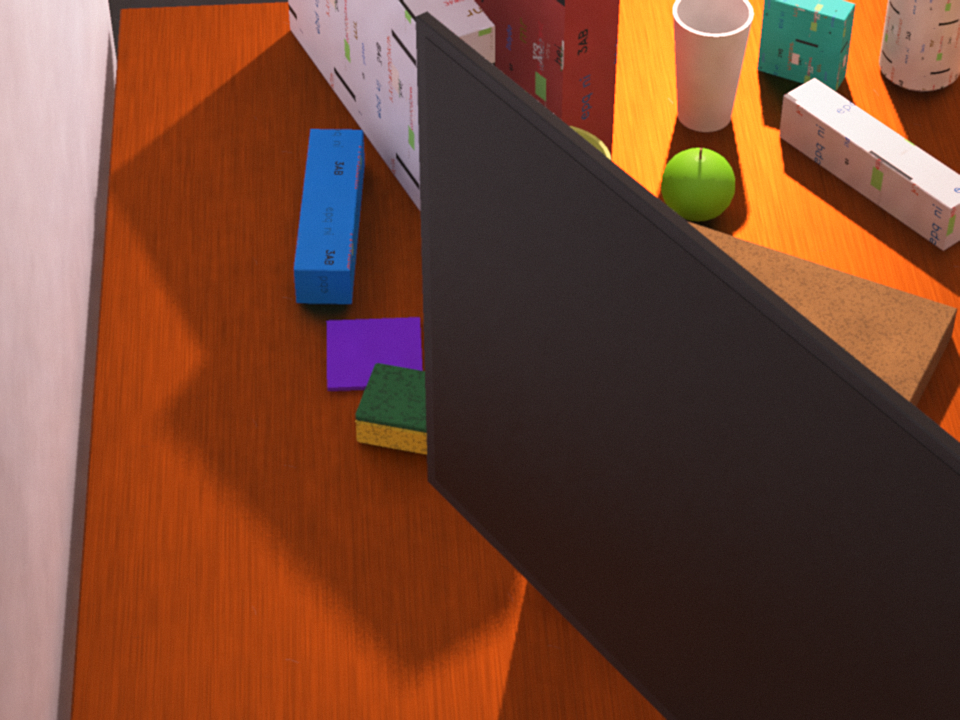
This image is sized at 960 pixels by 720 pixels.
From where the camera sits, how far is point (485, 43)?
179.5 cm

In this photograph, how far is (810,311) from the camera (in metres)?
1.798

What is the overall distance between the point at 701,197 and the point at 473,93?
0.654m

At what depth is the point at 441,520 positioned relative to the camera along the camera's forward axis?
169.0 centimetres

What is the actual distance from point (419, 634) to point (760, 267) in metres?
0.429

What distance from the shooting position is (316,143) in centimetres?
192.9

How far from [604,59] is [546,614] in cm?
48.9

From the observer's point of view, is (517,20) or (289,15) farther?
(289,15)

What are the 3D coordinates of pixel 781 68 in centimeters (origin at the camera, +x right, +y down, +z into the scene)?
(26.3, -25.5, 204.2)

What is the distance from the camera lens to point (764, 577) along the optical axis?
122.6cm

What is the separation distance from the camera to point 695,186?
1877 millimetres

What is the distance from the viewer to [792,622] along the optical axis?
4.012ft

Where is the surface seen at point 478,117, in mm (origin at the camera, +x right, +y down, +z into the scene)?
(-1, -131, 1257)

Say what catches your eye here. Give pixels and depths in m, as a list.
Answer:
- tile [369,349]: 1.808 m
- box [874,161]: 1.906 m

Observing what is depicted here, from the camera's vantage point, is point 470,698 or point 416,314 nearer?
point 470,698

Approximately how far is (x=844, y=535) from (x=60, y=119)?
0.831 meters

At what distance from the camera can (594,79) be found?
6.178 ft
